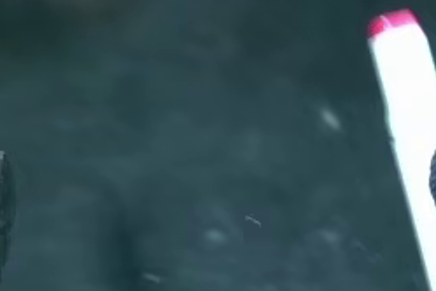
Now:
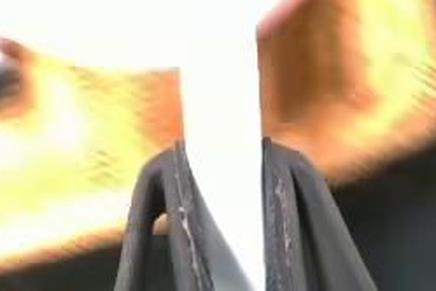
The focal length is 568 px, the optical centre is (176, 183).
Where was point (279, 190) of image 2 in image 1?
moved
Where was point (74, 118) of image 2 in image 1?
out of view
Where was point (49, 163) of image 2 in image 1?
out of view
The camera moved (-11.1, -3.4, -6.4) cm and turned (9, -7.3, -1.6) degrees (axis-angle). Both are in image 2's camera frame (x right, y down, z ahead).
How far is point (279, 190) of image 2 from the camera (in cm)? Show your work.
Same point in image 1: it moved, so can't triangulate
Depth by eye ≈ 10.8 cm
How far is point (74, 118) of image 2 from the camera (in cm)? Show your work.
Same point in image 1: out of view, so can't triangulate
Depth by eye ≈ 25.8 cm
